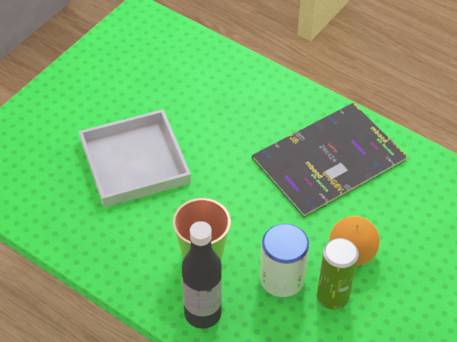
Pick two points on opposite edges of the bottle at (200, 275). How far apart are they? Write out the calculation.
True span ≈ 5.8 cm
Opposite edges: (182, 275), (221, 275)
Apparent span = 221 - 182 = 39 px
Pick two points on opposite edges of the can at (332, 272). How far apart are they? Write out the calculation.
True span ≈ 5.2 cm
Opposite edges: (320, 270), (353, 277)
Apparent span = sqrt((353 - 320)^2 + (277 - 270)^2) = 34 px
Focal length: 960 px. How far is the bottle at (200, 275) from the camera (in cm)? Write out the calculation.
Distance from the camera = focal length * true span / apparent span = 960 * 5.8 / 39 = 142.8 cm
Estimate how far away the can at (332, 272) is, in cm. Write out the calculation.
Distance from the camera = focal length * true span / apparent span = 960 * 5.2 / 34 = 146.8 cm
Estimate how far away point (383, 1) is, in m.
3.365
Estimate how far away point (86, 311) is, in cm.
259.0
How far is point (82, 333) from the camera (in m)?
2.548
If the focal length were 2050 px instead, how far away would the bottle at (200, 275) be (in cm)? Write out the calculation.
Distance from the camera = focal length * true span / apparent span = 2050 * 5.8 / 39 = 304.9 cm
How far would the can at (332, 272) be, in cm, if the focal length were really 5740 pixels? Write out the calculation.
Distance from the camera = focal length * true span / apparent span = 5740 * 5.2 / 34 = 877.9 cm
